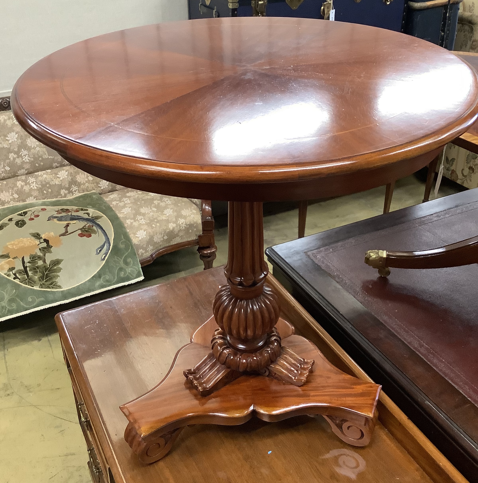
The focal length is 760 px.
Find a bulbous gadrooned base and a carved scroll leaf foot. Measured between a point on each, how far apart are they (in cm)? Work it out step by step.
Bulbous gadrooned base: at (245, 357), depth ~ 159.5 cm
Carved scroll leaf foot: at (151, 443), depth ~ 148.0 cm
Offset across the image ~ 23.8 cm
Depth offset = 159.5 - 148.0 = 11.5 cm
Distance = sqrt(offset across the image**2 + depth offset**2) = sqrt(23.8**2 + 11.5**2) = 26.4 cm
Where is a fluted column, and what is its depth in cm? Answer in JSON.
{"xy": [247, 291], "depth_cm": 152.8}
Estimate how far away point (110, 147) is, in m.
1.167
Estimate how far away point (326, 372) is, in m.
1.615
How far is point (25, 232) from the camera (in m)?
2.347
